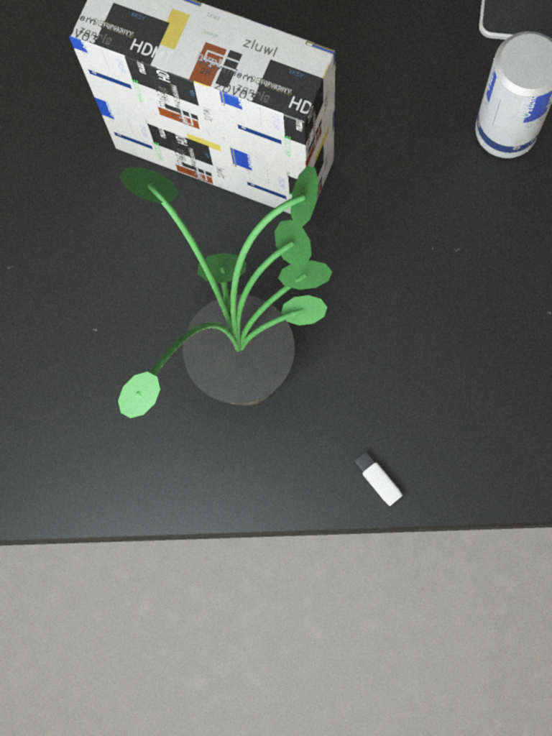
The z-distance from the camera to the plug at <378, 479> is 1041 millimetres.
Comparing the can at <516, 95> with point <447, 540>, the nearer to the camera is the can at <516, 95>.
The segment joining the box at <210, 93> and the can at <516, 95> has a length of 237 millimetres.
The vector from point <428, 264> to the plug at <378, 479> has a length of 187 millimetres.
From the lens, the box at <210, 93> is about 911 millimetres away.
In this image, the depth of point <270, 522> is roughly 1047 millimetres.
